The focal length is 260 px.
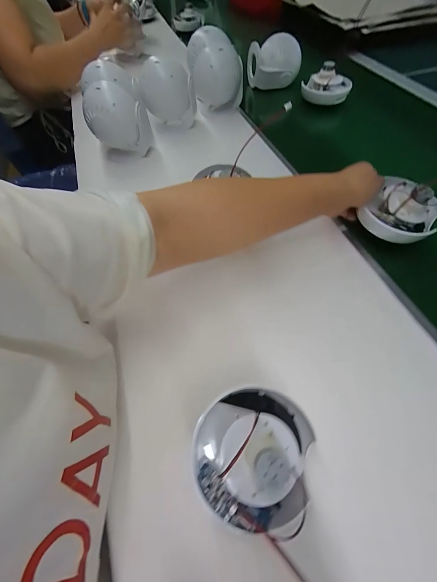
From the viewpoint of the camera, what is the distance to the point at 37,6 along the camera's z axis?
702 mm

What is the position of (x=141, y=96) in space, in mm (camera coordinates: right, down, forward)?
(-164, -416, 558)

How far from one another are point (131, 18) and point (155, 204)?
3.228 ft

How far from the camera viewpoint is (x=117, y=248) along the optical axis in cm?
21.0

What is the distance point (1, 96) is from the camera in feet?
2.54

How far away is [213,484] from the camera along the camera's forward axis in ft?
0.69

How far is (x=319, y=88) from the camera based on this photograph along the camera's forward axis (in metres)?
0.59

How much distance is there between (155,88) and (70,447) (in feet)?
2.09

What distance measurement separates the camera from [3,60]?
0.64 metres

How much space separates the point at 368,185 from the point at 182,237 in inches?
9.55

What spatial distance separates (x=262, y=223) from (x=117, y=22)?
0.87 m

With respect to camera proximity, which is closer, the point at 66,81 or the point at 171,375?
the point at 171,375

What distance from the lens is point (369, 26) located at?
28.50 inches

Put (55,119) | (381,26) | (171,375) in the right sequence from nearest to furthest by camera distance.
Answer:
1. (171,375)
2. (381,26)
3. (55,119)

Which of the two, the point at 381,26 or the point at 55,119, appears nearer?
the point at 381,26

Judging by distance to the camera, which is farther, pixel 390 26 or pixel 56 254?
pixel 390 26

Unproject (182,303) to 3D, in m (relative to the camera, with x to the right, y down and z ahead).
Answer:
(-0.052, 0.018, 0.376)

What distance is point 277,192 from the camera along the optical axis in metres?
0.29

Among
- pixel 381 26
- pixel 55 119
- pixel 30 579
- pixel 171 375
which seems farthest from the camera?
pixel 55 119

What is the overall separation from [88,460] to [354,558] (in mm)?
293

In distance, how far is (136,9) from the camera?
87.0 cm

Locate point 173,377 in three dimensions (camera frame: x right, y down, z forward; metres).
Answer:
(-0.061, 0.117, 0.355)

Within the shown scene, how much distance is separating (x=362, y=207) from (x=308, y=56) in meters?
0.91
